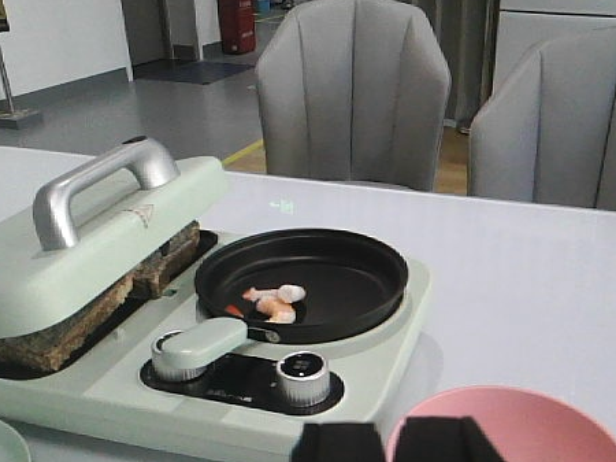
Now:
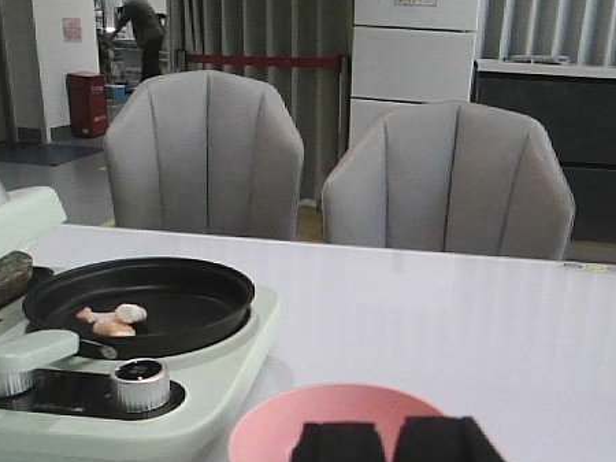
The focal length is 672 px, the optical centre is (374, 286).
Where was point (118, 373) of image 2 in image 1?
[283, 367]
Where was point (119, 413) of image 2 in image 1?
[285, 406]
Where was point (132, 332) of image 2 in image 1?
[292, 313]
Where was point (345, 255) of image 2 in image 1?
[495, 212]
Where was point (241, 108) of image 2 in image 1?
[387, 35]
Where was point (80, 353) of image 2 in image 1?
[247, 338]
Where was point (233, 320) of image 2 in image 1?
[387, 306]
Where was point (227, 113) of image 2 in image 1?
[374, 40]
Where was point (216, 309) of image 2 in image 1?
[371, 288]
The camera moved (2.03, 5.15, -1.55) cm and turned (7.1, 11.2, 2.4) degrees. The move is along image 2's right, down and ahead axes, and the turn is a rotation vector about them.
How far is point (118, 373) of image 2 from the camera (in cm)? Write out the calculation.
Match in image 1: (283, 367)
Lens distortion: small
With the camera's turn undone = (283, 367) rotated by (-7.1, -11.2, -2.4) degrees = (145, 466)
Shift in y = 466 - 373 = 93 px
Pixels from centre = 466 - 286 = 180 px
Depth = (focal length * move down - pixels from centre * move ahead) / shift = (672 * 5.15 - 180 * (-1.55)) / 93 = (3460.8 - (-279)) / 93 = 3739.8 / 93 = 40.2 cm
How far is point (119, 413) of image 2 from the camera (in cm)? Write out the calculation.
Match in image 1: (285, 406)
Lens distortion: small
With the camera's turn undone = (285, 406) rotated by (-7.1, -11.2, -2.4) degrees = (148, 509)
Shift in y = 509 - 413 = 96 px
Pixels from centre = 509 - 286 = 223 px
Depth = (focal length * move down - pixels from centre * move ahead) / shift = (672 * 5.15 - 223 * (-1.55)) / 96 = (3460.8 - (-345.65)) / 96 = 3806.45 / 96 = 39.7 cm
